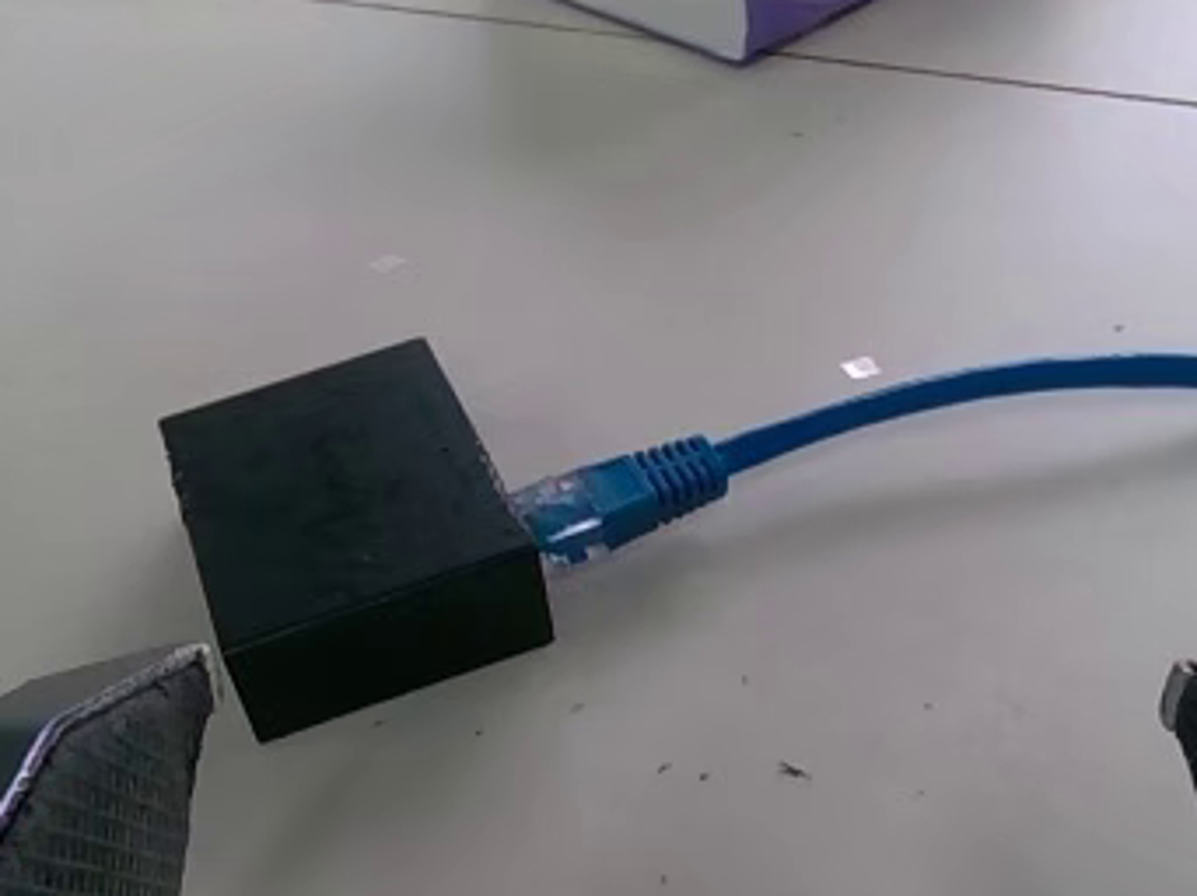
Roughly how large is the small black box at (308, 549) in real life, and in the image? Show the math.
Actual size ≈ 4.1 cm
Edge pixels: (204, 584), (499, 485)
Size in the image = √((499 - 204)² + (584 - 485)²) = 311 px
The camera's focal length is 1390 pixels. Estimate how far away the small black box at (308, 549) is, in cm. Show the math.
Distance from the camera = focal length · actual size / size in the image = 1390 · 4.1 / 311 = 18.3 cm
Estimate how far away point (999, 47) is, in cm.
27.6
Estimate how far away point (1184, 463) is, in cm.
18.4
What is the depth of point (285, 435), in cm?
19.9
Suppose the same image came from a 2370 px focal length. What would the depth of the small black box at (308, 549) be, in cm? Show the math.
Distance from the camera = focal length · actual size / size in the image = 2370 · 4.1 / 311 = 31.2 cm
